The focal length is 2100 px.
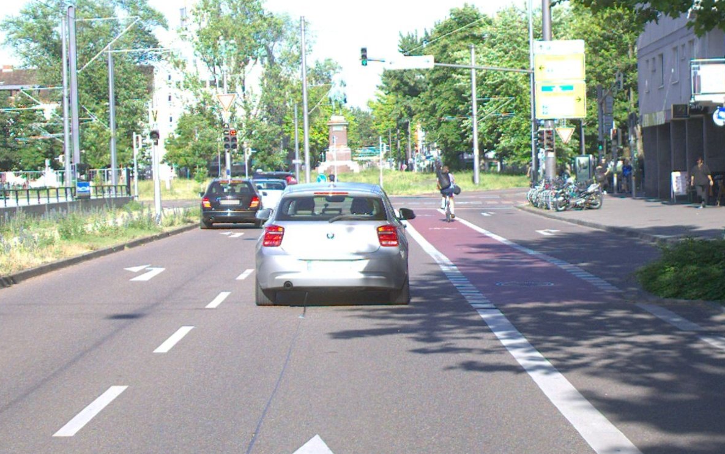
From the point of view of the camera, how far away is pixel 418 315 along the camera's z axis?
73.8 feet

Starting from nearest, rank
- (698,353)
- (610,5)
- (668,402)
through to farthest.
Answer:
(668,402) → (698,353) → (610,5)

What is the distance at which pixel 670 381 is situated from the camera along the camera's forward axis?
1556 centimetres

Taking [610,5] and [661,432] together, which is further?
[610,5]

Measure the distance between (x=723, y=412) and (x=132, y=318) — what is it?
30.2ft

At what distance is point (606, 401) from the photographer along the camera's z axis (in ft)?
46.5

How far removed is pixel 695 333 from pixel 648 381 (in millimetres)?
4715

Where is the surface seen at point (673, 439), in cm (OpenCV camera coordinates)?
(180, 122, 1212)

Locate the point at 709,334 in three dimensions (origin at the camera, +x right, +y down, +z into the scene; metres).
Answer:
(3.33, 1.02, 20.08)

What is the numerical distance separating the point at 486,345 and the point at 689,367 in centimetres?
248

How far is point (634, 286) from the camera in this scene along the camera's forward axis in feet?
90.2

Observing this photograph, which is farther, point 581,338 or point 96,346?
point 581,338

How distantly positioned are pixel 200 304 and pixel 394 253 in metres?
2.38

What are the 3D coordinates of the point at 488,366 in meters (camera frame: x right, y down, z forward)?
(1.00, 1.10, 16.64)

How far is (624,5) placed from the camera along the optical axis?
28386mm

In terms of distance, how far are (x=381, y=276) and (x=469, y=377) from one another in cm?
725

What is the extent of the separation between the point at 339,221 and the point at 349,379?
25.5 feet

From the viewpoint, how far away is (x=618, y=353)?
59.0ft

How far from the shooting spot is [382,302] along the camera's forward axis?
24456 millimetres

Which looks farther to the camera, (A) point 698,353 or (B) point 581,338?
(B) point 581,338

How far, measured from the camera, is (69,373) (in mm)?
15840

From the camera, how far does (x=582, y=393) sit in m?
14.6

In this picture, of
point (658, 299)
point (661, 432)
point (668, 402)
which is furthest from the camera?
point (658, 299)
